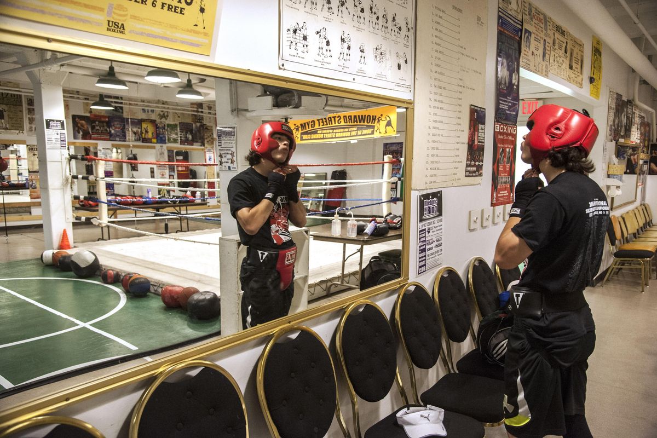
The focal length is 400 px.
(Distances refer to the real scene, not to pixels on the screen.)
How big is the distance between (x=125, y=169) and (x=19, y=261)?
2.50 meters

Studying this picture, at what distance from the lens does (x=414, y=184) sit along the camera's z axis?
2410mm

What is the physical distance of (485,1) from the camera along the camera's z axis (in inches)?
113

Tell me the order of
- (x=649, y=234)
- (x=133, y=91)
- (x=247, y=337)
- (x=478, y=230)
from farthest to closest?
(x=649, y=234) > (x=478, y=230) > (x=133, y=91) > (x=247, y=337)

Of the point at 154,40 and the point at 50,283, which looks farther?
the point at 50,283

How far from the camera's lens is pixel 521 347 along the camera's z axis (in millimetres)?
1756

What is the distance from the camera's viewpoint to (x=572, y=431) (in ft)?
5.97

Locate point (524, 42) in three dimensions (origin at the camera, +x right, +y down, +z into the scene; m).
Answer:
(1.69, -1.52, 3.45)

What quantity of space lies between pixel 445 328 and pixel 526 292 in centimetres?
96

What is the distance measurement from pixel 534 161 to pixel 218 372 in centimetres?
162

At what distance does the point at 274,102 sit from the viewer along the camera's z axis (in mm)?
1611

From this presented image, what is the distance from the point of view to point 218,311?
1.93m

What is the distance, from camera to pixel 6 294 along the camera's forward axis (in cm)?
392

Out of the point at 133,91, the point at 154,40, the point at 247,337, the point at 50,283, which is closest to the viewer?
the point at 154,40

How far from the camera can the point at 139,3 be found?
113cm

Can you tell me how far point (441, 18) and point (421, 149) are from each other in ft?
2.66

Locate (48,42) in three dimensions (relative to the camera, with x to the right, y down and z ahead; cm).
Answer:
(-71, -45, 101)

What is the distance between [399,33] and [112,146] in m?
2.37

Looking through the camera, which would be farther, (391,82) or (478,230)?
(478,230)

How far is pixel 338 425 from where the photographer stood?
204 cm

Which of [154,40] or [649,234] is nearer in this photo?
[154,40]

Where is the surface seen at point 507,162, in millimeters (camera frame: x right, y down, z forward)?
(1585, -496, 3533)

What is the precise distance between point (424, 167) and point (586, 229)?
1.03m
